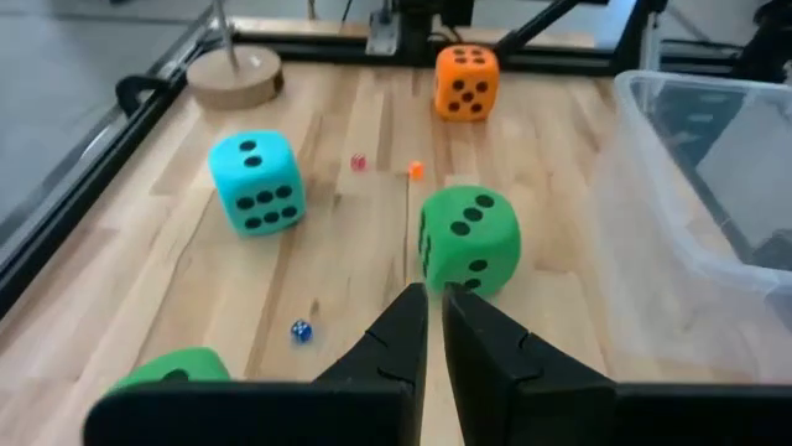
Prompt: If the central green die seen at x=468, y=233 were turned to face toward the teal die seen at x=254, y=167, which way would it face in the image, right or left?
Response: left

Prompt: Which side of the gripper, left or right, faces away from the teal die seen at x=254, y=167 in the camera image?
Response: right

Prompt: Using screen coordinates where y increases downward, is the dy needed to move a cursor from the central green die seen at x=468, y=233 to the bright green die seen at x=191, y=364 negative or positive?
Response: positive

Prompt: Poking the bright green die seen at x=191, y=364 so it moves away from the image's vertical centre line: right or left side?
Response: right

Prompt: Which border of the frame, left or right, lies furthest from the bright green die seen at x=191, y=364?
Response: right

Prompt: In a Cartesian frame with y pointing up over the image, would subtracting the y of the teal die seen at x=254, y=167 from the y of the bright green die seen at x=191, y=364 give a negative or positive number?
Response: negative

